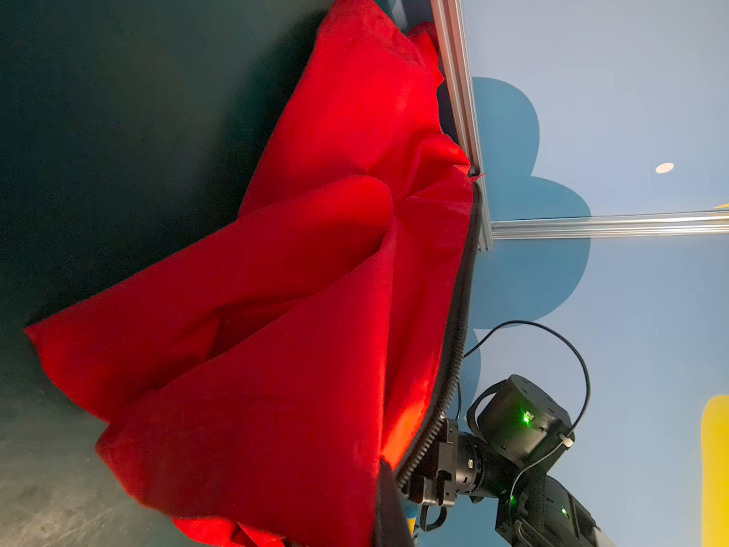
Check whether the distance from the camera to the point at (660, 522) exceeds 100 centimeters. No.
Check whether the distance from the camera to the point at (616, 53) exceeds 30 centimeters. Yes.
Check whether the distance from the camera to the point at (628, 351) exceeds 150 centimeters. No.
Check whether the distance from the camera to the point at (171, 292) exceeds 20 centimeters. No.
